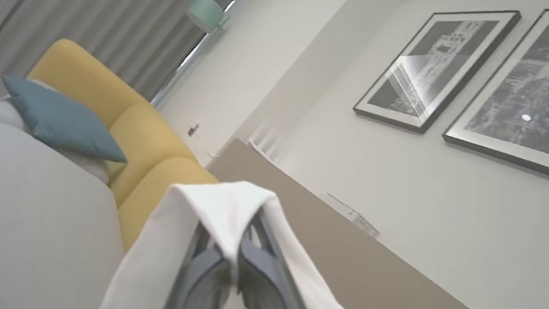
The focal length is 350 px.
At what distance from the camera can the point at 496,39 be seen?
59.33 inches

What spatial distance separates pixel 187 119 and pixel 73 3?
65.39 inches

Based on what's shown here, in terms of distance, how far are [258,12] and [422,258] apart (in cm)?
238.3

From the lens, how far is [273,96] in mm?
1925

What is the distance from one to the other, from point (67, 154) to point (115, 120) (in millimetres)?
1175

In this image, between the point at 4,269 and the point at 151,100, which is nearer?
the point at 4,269

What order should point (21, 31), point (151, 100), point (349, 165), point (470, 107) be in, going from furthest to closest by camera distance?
point (151, 100) → point (21, 31) → point (349, 165) → point (470, 107)

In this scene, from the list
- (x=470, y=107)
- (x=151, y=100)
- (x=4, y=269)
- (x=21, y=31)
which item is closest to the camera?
(x=4, y=269)

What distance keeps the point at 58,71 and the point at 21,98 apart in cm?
114.5

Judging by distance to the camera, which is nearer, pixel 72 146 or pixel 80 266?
pixel 80 266

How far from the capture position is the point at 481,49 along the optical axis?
1.517 metres

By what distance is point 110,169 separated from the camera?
1738 mm

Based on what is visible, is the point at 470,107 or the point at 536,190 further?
the point at 470,107

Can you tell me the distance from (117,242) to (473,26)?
67.39 inches

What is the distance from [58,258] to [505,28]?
1782 mm

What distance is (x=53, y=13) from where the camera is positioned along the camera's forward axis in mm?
2908

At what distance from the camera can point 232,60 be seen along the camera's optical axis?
263.3 cm

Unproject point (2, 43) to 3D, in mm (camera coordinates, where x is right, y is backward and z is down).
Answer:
(-2362, -2779, -977)

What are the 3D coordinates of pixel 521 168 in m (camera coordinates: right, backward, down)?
(0.759, -1.151, 0.046)

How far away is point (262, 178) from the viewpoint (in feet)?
4.899

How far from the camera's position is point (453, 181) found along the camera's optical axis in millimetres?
1262

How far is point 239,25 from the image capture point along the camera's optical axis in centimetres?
305.7

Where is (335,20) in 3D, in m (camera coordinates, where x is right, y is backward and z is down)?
(0.325, -1.979, -0.726)
